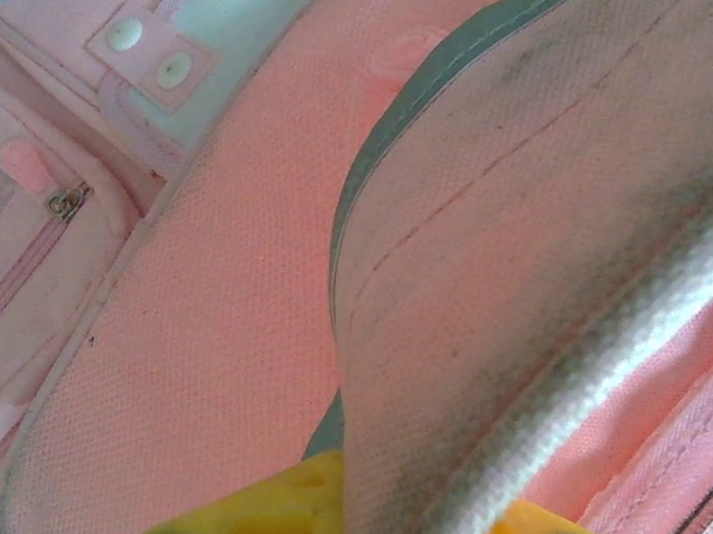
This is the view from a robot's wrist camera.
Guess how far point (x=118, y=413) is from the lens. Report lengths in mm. 249mm.
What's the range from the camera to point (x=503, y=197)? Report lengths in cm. It's about 6.9cm away.
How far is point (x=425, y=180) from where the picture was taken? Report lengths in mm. About 81mm from the camera.
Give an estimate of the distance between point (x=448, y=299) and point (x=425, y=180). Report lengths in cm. They're about 2.3cm apart.
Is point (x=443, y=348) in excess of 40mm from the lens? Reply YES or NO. YES
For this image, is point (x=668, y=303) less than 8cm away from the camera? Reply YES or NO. YES
